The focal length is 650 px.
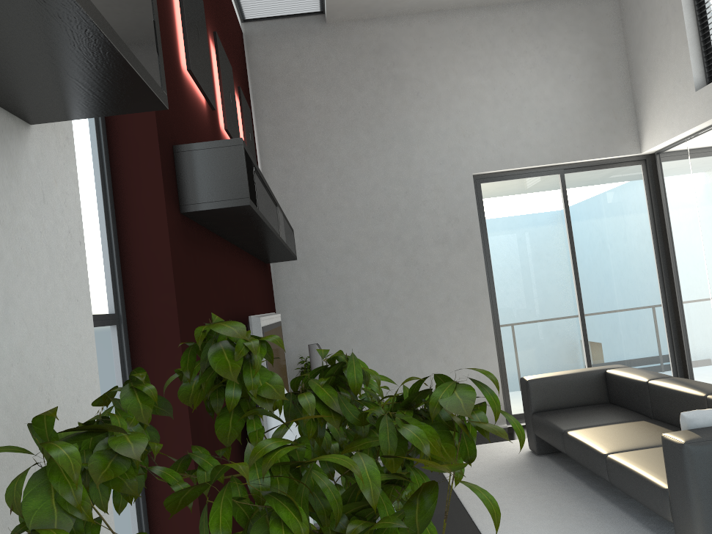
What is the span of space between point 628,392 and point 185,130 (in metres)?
3.92

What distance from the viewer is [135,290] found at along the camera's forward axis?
101 inches

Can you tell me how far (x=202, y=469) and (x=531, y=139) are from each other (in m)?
6.64

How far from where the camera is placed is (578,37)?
7.07 m

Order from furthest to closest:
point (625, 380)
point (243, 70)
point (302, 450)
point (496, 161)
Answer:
point (496, 161), point (243, 70), point (625, 380), point (302, 450)

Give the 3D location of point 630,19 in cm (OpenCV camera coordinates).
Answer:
(291, -262, 689)

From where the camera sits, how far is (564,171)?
711cm

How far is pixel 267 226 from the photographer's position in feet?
11.9

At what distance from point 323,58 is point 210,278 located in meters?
4.31

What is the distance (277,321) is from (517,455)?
8.14 feet

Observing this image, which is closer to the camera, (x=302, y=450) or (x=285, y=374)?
(x=302, y=450)

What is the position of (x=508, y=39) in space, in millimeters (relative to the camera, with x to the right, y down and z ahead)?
(1651, -2457, 7048)

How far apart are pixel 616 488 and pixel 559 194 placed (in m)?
3.52

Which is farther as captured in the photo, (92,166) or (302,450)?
(92,166)

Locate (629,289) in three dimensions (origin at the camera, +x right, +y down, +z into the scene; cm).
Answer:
(297, 24, 706)

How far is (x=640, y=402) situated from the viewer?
4.93 m

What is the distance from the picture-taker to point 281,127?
6.91 metres

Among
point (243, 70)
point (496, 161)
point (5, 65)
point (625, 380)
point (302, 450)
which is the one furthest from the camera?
point (496, 161)

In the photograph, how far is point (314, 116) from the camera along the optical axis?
693cm

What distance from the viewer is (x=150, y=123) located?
260 cm

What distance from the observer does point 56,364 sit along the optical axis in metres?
1.42

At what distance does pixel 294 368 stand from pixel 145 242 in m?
4.36

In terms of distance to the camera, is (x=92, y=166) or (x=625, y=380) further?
(x=625, y=380)
